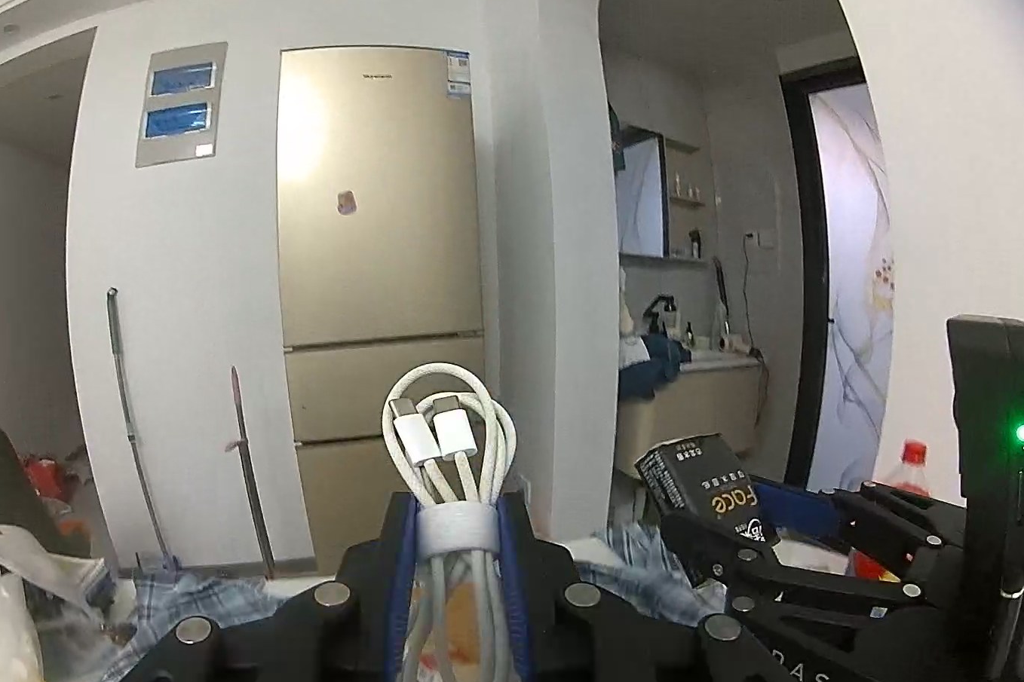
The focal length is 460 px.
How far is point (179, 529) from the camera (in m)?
1.559
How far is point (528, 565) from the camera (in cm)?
8.5
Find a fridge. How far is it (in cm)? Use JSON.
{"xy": [374, 126], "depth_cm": 104.3}
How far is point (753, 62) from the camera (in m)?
1.478
